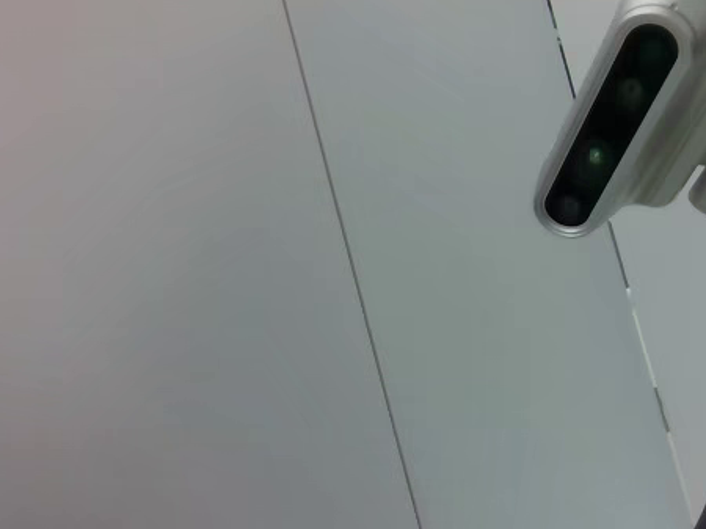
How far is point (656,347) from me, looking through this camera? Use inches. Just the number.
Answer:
36.5
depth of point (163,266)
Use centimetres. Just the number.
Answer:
53.7
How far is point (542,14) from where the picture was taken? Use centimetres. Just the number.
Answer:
89.0
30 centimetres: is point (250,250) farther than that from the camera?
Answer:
yes
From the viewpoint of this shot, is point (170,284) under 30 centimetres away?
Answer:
no
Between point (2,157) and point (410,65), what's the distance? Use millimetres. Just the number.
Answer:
351
